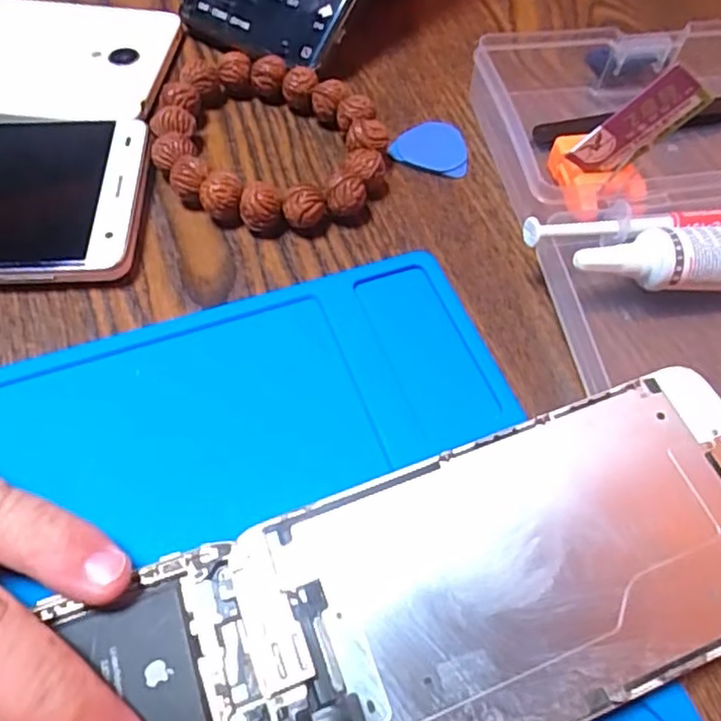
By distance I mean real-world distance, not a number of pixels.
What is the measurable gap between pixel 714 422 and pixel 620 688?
0.072 meters

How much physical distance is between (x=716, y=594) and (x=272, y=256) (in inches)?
6.17

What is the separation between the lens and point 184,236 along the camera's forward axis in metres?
0.225

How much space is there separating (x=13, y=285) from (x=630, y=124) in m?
0.206

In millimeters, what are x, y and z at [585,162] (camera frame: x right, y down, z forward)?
(77, -68, 225)

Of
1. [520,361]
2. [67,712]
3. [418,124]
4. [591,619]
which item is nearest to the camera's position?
[67,712]

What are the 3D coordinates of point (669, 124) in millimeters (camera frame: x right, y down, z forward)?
(102, -78, 215)

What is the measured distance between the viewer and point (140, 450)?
0.679 ft

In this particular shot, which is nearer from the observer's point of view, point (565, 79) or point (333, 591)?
point (333, 591)

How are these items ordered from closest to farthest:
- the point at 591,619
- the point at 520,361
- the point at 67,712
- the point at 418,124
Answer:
the point at 67,712 < the point at 591,619 < the point at 520,361 < the point at 418,124

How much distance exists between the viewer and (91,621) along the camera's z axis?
15.6 centimetres

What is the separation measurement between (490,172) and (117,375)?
152mm

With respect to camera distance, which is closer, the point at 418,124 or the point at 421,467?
the point at 421,467

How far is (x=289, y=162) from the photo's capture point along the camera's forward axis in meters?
0.247

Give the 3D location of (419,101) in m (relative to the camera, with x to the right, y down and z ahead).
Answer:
(0.024, -0.107, 0.267)

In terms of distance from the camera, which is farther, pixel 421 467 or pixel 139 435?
pixel 139 435

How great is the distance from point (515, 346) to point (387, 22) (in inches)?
6.98

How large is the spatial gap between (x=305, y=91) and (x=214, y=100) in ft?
0.123

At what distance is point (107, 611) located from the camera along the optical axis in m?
0.158

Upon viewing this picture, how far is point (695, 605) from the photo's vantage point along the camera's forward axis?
0.512 feet

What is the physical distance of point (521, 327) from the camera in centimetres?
21.1

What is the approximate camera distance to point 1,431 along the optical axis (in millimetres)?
194

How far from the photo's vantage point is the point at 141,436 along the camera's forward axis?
206 mm
